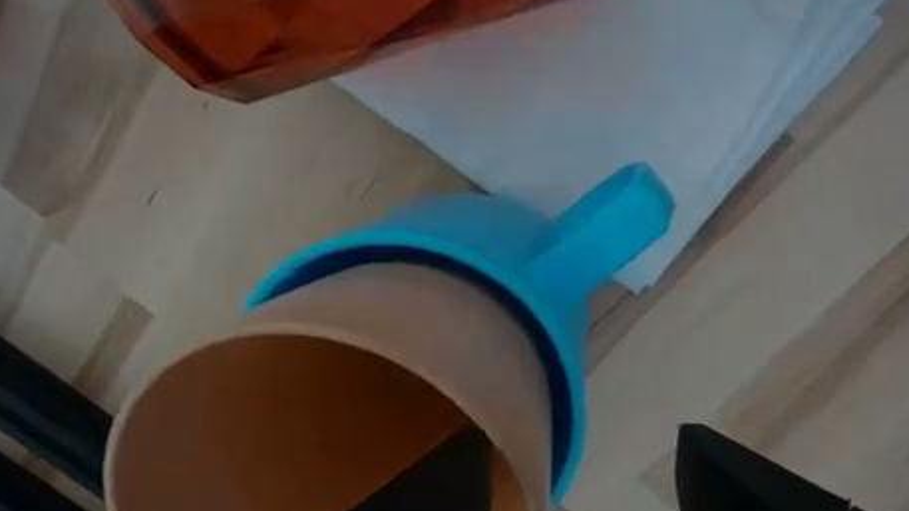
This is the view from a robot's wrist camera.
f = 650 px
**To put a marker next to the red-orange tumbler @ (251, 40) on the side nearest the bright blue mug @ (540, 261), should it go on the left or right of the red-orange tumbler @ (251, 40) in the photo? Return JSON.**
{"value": "right"}

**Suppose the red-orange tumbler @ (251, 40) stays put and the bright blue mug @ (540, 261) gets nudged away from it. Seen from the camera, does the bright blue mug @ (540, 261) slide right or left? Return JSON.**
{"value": "right"}

